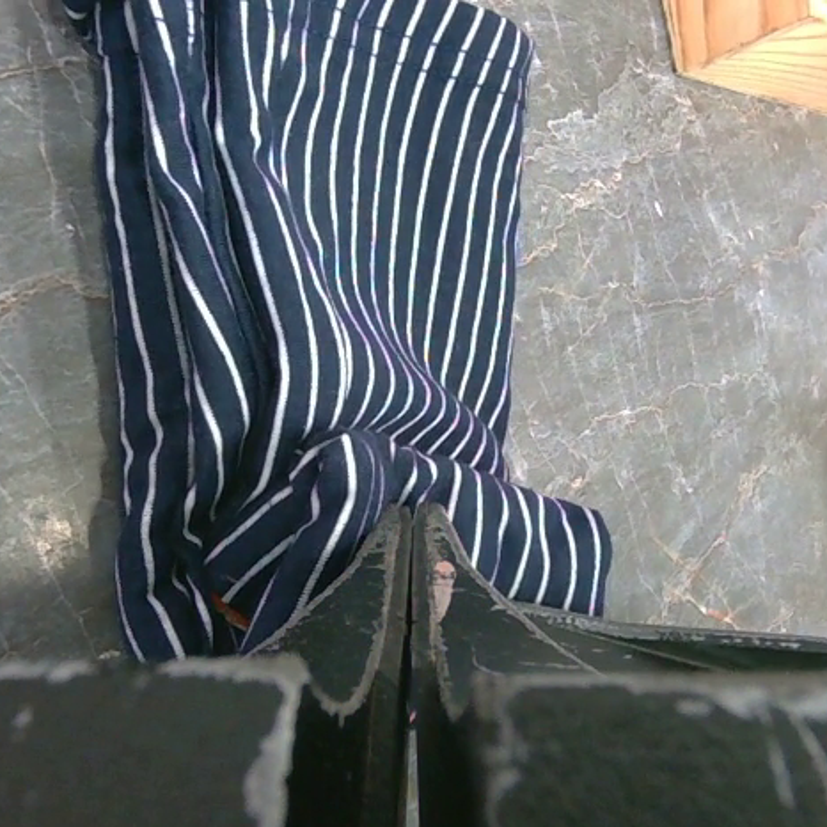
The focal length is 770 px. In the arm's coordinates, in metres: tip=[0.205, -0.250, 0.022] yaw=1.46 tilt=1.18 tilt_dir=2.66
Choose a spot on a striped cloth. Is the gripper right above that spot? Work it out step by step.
Striped cloth: at (307, 119)
Spot straight below the gripper: (350, 526)
Error right in the image ≈ -0.018 m
Error up in the image ≈ 0.083 m
Image right, in the arm's axes = (cos(yaw), sin(yaw)) = (cos(1.46), sin(1.46)) = (0.111, 0.994)
Image up, in the arm's axes = (-sin(yaw), cos(yaw)) = (-0.994, 0.111)
Move = error right × image right + error up × image up = -0.018 × (0.111, 0.994) + 0.083 × (-0.994, 0.111) = (-0.085, -0.009) m
New position = tip + move = (0.205, -0.250) + (-0.085, -0.009) = (0.120, -0.259) m
Length of the move = √((-0.085)² + (-0.009)²) = 0.085 m
Lined up (within 0.02 m)? 0.085 ≥ 0.02, so no
